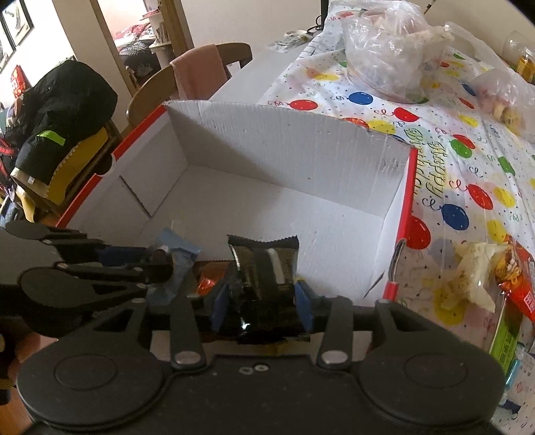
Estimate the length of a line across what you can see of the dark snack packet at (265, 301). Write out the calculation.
Real span ≈ 5.9 cm
Endpoints: (263, 242), (268, 342)
Apparent span = √((268 − 263)² + (342 − 242)²) = 100 px
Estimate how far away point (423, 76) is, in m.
0.316
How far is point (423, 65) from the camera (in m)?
0.293
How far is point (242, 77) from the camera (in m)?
0.486
